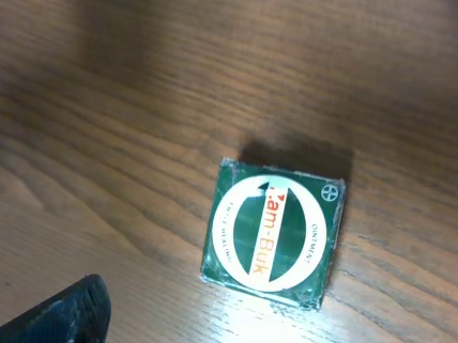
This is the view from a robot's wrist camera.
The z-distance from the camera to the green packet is seventeen centimetres.
